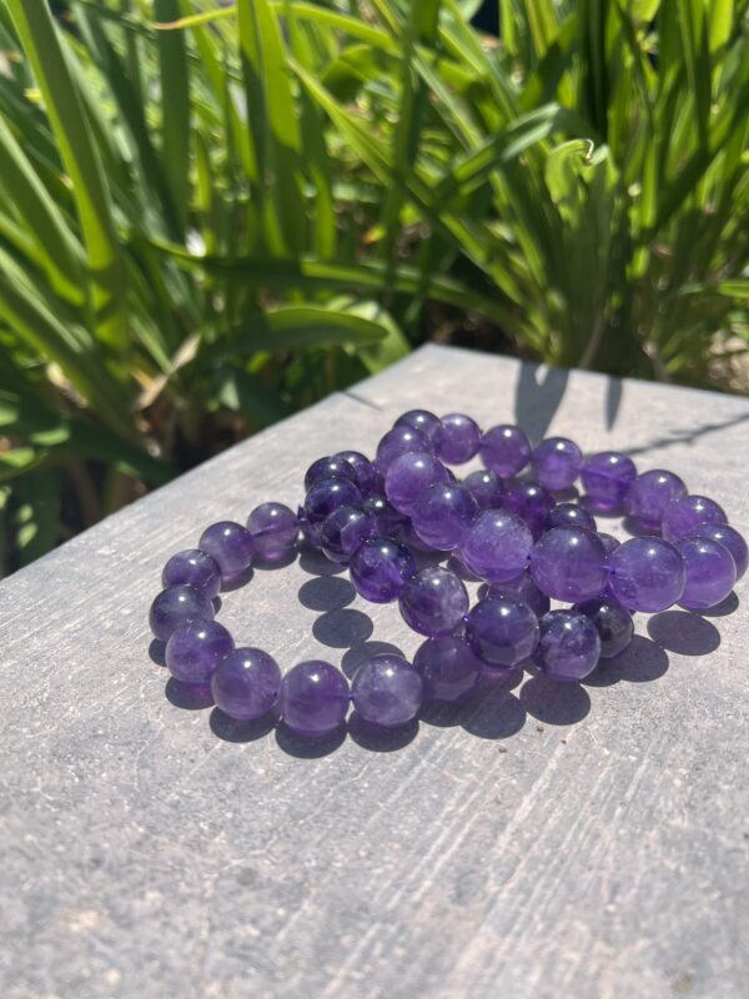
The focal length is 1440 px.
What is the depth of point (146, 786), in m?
0.21
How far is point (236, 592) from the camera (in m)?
0.25
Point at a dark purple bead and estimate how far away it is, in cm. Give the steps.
Location: (313, 698)
Edge pixels: (308, 734), (320, 659)
Size in pixels = √((320 − 308)² + (734 − 659)²) = 76 px
Physical size ≈ 1.1 cm
Distance = focal length × physical size / size in pixels = 1440 × 1.1 / 76 = 20.8 cm
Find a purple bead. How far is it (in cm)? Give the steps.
Location: (569, 563)
Edge pixels: (533, 548), (607, 580)
Size in pixels = √((607 − 533)² + (580 − 548)²) = 81 px
Physical size ≈ 1.3 cm
Distance = focal length × physical size / size in pixels = 1440 × 1.3 / 81 = 23.1 cm
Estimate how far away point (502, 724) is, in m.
0.22
